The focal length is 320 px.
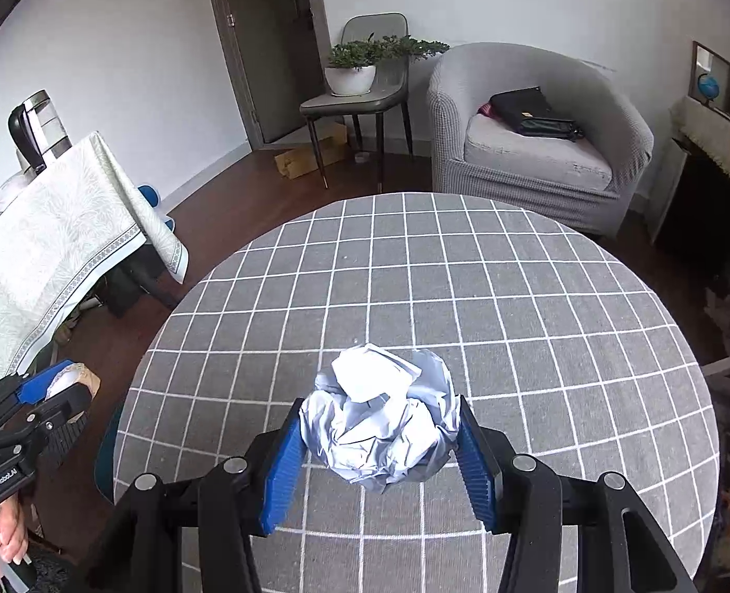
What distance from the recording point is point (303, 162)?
63.25 inches

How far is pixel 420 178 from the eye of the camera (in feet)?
4.72

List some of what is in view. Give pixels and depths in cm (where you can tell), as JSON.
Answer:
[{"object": "kettle", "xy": [34, 125]}, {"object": "crumpled white paper ball", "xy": [380, 415], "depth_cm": 8.9}]

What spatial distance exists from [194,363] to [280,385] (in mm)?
84

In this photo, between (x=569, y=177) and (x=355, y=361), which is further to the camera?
(x=569, y=177)

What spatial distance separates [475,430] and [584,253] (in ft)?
0.84

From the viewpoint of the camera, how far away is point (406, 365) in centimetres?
10.2

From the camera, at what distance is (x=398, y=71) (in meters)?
1.18

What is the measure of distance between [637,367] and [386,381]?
0.21 meters

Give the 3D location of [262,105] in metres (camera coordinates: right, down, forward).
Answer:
(-0.791, -1.468, 2.043)

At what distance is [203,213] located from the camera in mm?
1594

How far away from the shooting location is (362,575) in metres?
0.12

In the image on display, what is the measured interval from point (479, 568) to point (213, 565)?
145mm

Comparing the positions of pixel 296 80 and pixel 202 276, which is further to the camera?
pixel 296 80

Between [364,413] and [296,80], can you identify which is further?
[296,80]

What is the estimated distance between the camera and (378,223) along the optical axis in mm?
315

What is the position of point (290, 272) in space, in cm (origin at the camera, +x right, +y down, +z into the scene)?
(-6.7, -2.2, 28.3)

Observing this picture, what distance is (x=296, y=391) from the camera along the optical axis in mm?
202
